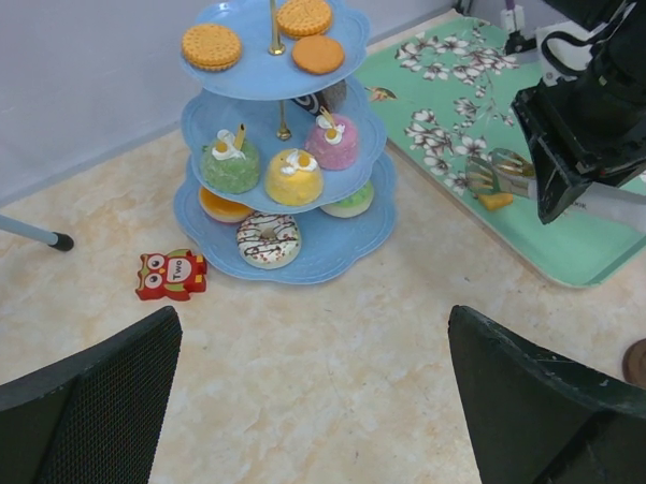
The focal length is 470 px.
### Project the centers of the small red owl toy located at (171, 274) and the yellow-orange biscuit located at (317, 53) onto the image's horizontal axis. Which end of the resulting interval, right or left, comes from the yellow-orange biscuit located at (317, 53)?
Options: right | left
right

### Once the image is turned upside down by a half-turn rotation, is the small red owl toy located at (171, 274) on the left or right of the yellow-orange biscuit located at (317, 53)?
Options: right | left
right

